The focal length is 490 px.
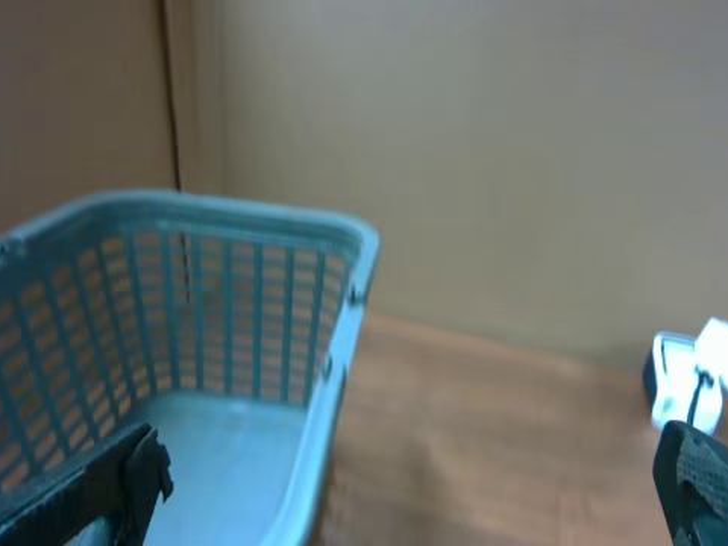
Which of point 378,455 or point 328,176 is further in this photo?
point 328,176

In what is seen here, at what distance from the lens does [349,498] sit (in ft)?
1.801

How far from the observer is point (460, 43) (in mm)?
697

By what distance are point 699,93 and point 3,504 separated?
0.797 meters

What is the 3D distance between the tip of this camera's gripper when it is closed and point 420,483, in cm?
52.4

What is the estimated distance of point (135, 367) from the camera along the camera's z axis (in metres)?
0.593

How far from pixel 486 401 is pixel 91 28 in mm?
696

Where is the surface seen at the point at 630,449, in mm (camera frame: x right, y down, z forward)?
(363, 241, 634)

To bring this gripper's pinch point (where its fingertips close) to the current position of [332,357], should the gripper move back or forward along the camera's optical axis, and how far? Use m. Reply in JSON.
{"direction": "forward", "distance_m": 0.213}

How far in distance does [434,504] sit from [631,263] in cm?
48.5

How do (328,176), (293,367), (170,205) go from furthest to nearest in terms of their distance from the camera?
(328,176), (293,367), (170,205)

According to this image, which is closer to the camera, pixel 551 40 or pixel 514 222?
pixel 551 40

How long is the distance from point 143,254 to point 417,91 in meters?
0.450

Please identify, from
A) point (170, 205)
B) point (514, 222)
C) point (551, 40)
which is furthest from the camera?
point (514, 222)

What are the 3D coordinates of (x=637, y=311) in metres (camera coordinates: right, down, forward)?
(0.452, 0.064, 0.770)

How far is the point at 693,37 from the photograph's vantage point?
1.972 ft

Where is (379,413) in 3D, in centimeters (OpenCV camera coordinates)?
(2.3, 19.2, 67.3)

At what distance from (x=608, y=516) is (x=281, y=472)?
1.233 feet

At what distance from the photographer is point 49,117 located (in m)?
0.569

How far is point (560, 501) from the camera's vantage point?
0.554 metres

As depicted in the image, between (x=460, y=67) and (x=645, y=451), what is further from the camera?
(x=460, y=67)

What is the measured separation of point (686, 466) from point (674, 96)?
28.47 inches

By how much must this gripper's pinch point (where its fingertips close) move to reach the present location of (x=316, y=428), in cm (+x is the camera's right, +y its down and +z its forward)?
(-3.2, 4.5, 15.8)

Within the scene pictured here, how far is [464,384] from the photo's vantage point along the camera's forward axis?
743 mm

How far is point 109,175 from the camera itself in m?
0.667

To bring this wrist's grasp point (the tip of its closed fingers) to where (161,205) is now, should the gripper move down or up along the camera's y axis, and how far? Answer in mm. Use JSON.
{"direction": "up", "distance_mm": 106}

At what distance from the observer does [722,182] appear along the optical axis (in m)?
0.656
